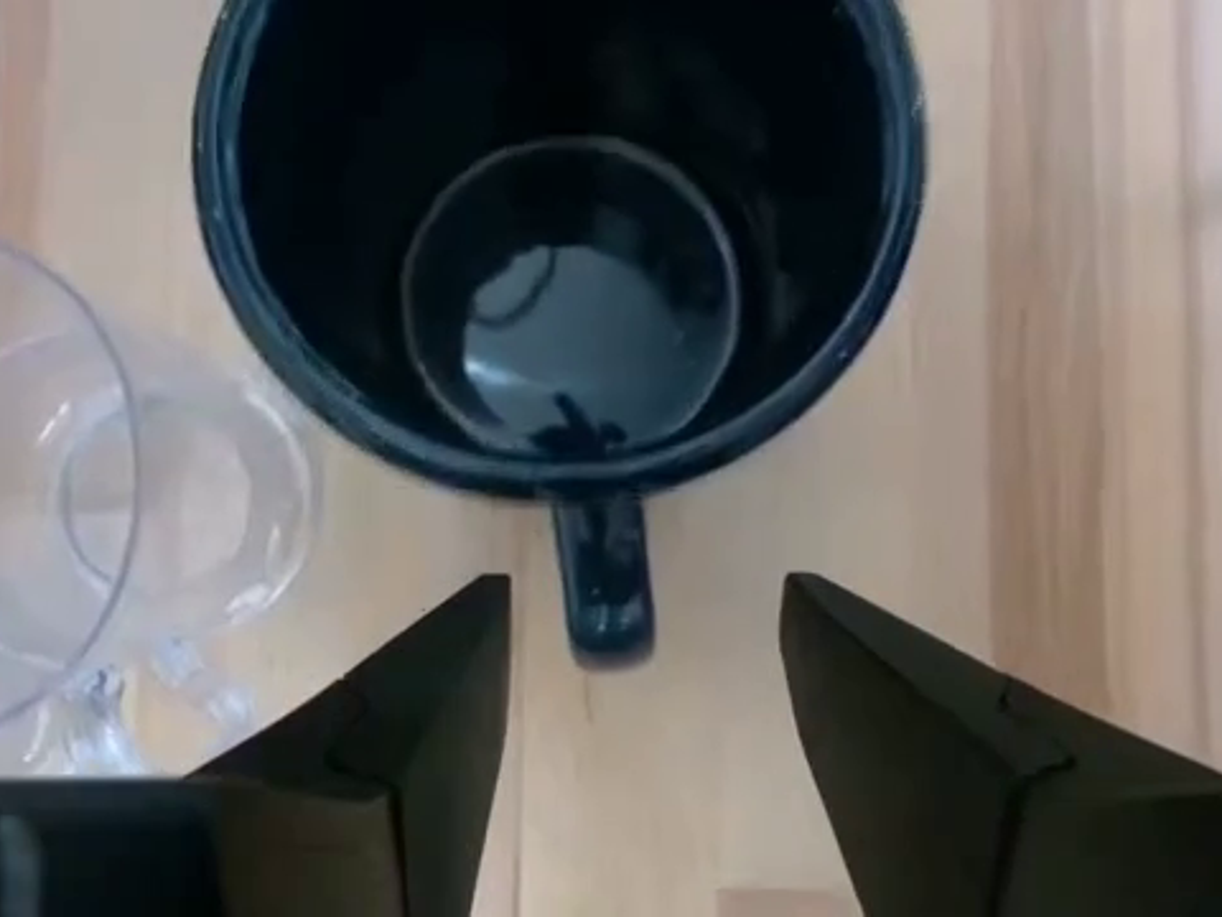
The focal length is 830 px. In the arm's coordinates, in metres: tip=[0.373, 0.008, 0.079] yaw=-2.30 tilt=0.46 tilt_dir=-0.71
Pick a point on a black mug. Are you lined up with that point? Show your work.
Black mug: pixel (563, 205)
Spot straight below the gripper: (629, 582)
Gap right in the picture ≈ -0.016 m
Gap up in the picture ≈ 0.077 m
Picture right, in the arm's axes = (cos(yaw), sin(yaw)) = (cos(-2.30), sin(-2.30)) = (-0.666, -0.746)
Picture up, in the arm's axes = (-sin(yaw), cos(yaw)) = (0.746, -0.666)
Move = gap right × picture right + gap up × picture up = -0.016 × (-0.666, -0.746) + 0.077 × (0.746, -0.666) = (0.068, -0.039) m
New position = tip + move = (0.373, 0.008) + (0.068, -0.039) = (0.441, -0.031) m
Length of the move = √(0.068² + (-0.039)²) = 0.078 m
Lined up (within 0.02 m)? 0.078 ≥ 0.02, so no
